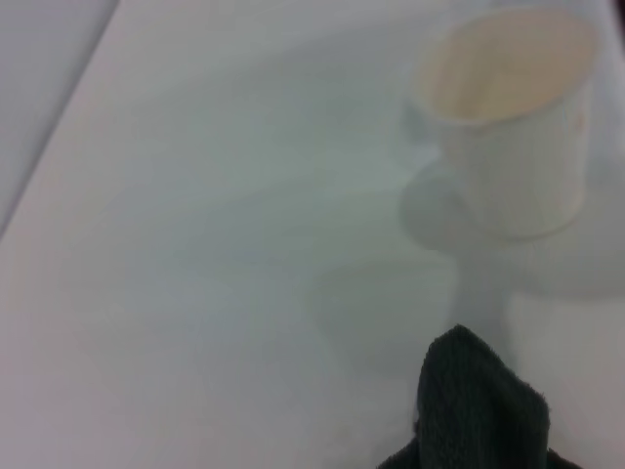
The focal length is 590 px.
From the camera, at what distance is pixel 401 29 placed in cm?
42.5

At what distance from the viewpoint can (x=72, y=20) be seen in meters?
0.576

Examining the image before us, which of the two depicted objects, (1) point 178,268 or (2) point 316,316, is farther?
(1) point 178,268

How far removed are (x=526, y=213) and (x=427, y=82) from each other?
0.235ft

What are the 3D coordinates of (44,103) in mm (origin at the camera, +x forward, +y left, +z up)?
(511, 222, 114)

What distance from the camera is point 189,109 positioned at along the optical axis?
0.457 m

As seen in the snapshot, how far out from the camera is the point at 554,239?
0.888ft

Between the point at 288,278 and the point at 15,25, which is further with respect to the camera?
the point at 15,25

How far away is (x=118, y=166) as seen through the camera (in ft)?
1.445

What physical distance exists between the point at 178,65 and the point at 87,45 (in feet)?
0.451

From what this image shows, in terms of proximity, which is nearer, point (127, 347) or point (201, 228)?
point (127, 347)

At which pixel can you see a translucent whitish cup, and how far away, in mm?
(510, 117), 214 mm

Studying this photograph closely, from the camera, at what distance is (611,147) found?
0.293m

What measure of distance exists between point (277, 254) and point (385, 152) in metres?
0.088

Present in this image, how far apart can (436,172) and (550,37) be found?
0.094m

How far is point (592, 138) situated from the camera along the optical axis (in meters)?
0.300

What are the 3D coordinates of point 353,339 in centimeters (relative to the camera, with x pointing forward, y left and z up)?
(27.4, -2.2, -4.7)

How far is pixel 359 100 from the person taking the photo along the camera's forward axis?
390mm
